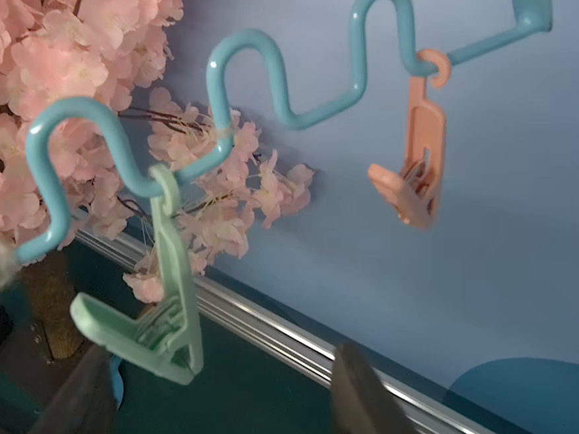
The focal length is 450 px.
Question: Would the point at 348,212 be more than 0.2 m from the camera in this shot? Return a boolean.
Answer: True

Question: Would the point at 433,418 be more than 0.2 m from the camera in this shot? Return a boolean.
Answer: True

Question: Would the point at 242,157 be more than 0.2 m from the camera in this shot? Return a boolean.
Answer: True

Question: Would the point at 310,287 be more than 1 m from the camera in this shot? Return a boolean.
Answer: False

